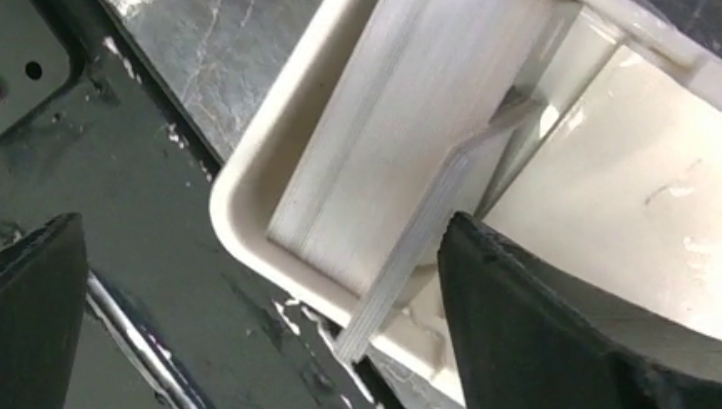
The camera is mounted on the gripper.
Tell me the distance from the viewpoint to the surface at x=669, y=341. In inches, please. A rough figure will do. 4 in
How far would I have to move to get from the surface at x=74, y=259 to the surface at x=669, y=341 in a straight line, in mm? 100 mm
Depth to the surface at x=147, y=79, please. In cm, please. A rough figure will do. 23 cm
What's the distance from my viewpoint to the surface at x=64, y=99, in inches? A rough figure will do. 9 in
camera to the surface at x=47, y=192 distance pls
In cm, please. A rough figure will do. 25 cm
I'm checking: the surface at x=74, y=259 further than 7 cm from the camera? Yep
